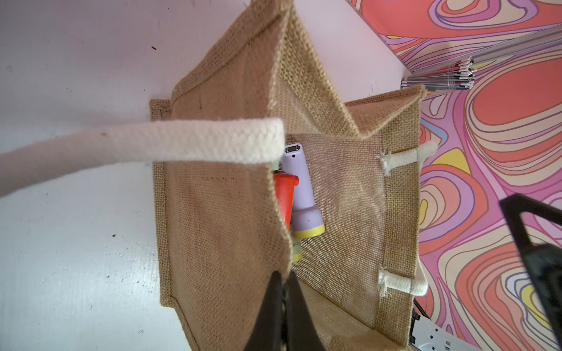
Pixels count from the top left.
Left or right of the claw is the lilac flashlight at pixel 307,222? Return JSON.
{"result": "right"}

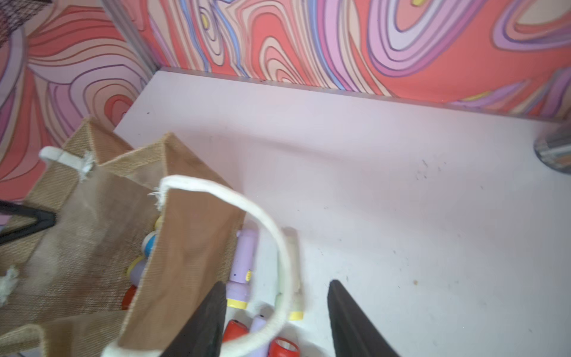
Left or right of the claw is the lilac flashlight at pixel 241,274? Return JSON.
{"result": "left"}

